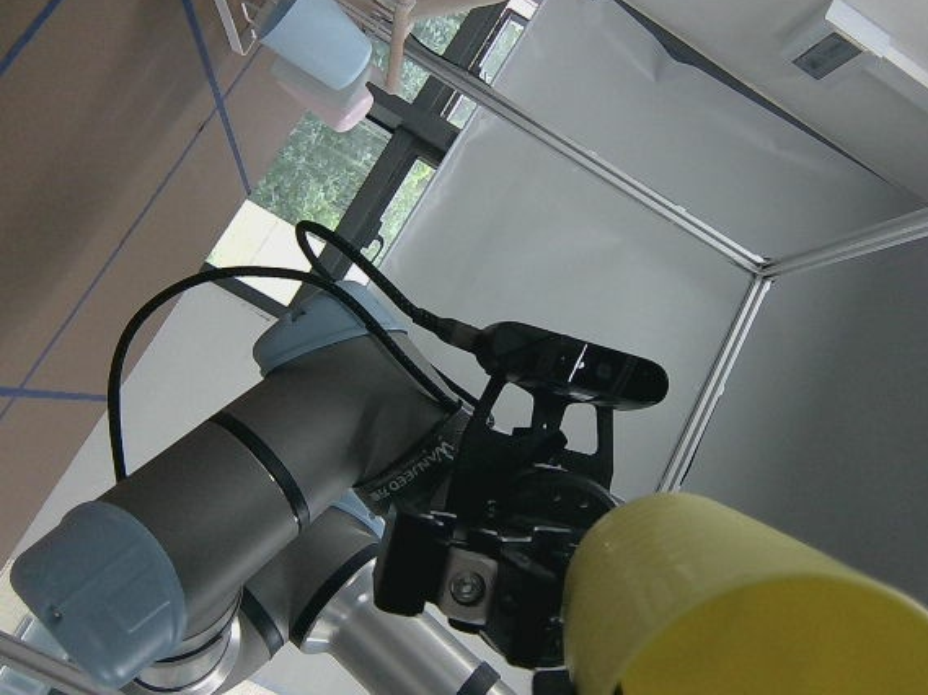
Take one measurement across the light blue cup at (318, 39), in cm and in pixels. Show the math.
Actual size ≈ 6.5 cm
Opposite edges: (294, 64), (344, 13)
Size in the image = √((344 − 294)² + (64 − 13)²) = 71 px
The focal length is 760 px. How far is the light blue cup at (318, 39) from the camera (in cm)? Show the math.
Depth = focal length × actual size / size in the image = 760 × 6.5 / 71 = 69.6 cm
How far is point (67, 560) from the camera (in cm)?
34.2
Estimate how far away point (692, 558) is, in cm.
16.4
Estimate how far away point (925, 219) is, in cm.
109.0
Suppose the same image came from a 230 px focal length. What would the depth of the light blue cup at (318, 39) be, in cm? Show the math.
Depth = focal length × actual size / size in the image = 230 × 6.5 / 71 = 21.1 cm
